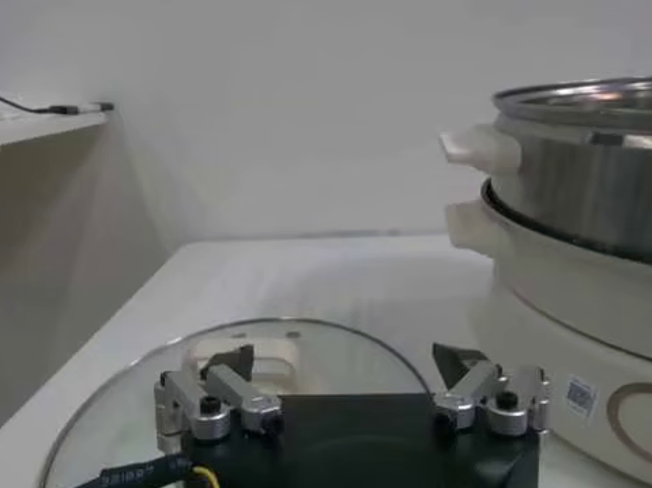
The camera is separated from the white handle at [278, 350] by 335 mm.
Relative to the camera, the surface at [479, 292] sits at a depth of 523 mm.
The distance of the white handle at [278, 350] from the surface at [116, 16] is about 570 mm.
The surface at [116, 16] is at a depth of 637 mm.
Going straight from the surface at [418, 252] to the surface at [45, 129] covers 514 mm.
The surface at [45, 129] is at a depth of 551 mm.
